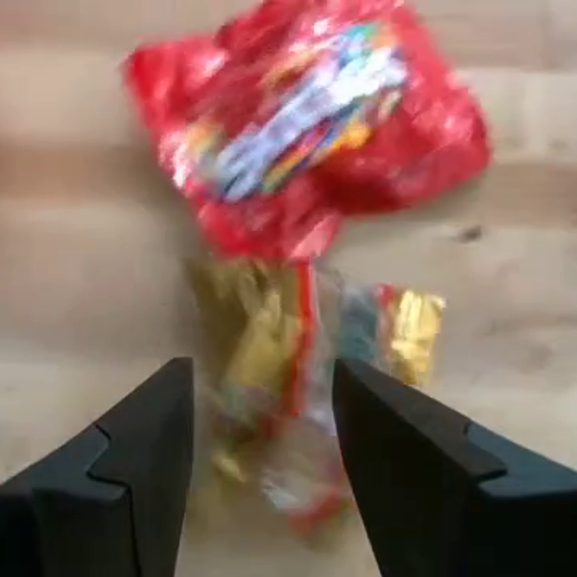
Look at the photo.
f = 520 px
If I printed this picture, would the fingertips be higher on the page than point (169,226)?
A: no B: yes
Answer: A
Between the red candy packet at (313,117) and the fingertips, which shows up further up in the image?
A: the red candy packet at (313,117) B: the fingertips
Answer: A
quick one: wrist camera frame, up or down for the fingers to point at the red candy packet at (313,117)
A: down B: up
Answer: B
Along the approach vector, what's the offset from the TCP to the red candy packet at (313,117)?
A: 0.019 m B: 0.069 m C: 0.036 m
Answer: C
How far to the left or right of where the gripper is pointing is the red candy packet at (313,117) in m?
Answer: 0.012 m to the right
